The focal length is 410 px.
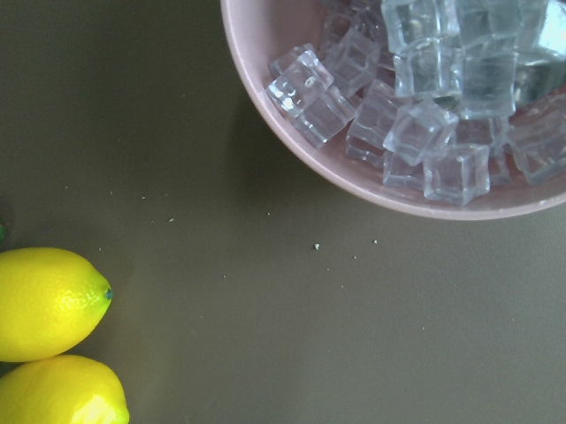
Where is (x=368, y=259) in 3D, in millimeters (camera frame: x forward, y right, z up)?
(264, 54, -31)

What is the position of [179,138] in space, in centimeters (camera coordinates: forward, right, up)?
(27.6, -7.1, 4.9)

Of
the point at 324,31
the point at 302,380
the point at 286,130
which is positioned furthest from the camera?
the point at 302,380

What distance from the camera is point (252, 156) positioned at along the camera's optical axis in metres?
0.271

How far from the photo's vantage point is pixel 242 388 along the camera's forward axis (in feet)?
0.895

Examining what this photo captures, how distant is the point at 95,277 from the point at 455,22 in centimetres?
23.6

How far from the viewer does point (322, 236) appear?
267mm

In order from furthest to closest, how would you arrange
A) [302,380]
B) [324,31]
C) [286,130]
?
[302,380] → [324,31] → [286,130]

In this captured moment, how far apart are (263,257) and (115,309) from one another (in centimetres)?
10.9

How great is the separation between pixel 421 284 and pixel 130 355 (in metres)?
0.201

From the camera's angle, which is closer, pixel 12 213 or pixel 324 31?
pixel 324 31

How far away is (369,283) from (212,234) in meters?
0.108

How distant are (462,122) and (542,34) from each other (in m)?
0.045

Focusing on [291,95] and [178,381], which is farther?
[178,381]

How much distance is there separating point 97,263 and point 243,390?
132 millimetres

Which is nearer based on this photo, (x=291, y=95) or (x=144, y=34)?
(x=291, y=95)

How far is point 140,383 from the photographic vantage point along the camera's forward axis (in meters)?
0.279

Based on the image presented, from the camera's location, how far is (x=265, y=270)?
0.271 metres

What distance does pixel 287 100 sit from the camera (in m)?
0.192

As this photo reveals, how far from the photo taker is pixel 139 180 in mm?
279

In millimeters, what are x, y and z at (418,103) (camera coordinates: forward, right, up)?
(187, 62, 49)

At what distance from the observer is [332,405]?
0.267m

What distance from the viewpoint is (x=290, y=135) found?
6.93 inches
